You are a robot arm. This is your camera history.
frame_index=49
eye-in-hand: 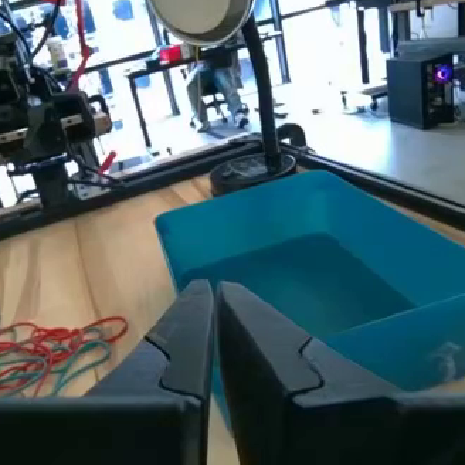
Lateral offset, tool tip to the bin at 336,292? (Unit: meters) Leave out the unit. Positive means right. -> +0.124
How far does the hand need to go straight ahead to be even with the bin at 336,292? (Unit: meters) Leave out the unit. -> 0.253
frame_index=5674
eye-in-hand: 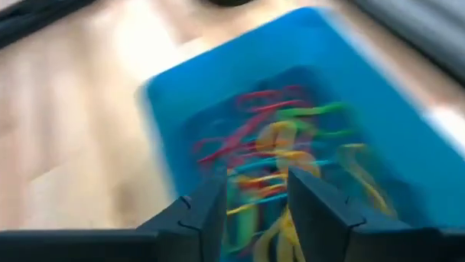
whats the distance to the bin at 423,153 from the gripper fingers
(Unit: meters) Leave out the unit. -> 0.154
